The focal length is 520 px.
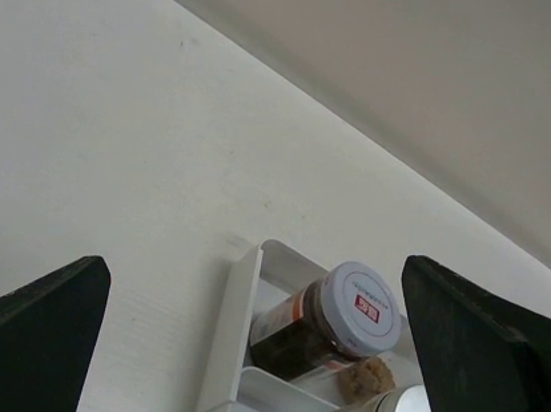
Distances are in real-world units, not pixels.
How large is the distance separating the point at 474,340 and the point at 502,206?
74.8 centimetres

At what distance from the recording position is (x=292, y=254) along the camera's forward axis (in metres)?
0.403

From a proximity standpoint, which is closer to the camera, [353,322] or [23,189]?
[353,322]

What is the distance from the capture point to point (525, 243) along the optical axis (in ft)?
2.663

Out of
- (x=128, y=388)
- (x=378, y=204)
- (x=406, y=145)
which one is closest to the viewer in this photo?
(x=128, y=388)

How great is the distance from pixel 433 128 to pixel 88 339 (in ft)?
2.081

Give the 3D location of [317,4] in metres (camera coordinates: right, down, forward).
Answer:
(0.048, -0.230, 0.594)

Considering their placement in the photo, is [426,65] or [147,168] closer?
[147,168]

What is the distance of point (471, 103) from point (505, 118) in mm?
52

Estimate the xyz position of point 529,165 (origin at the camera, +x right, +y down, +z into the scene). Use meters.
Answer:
(0.352, -0.056, 0.721)

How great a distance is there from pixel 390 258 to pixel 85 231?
0.328 meters

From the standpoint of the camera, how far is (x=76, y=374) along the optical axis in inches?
4.97

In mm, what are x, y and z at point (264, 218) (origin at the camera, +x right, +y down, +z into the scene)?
(-10, 11, 466)

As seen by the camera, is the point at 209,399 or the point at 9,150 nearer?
the point at 209,399

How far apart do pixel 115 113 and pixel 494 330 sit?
0.387 metres

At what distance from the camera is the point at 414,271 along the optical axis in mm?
138

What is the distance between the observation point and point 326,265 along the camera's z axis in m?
0.485

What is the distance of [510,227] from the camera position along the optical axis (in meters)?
0.798

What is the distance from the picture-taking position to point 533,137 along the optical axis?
0.689 meters

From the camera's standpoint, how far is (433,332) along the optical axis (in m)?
0.122

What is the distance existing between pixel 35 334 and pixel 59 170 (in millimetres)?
280

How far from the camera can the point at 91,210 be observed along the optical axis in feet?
1.181

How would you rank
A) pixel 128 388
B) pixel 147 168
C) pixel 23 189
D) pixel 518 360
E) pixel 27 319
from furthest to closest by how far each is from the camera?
pixel 147 168 → pixel 23 189 → pixel 128 388 → pixel 27 319 → pixel 518 360
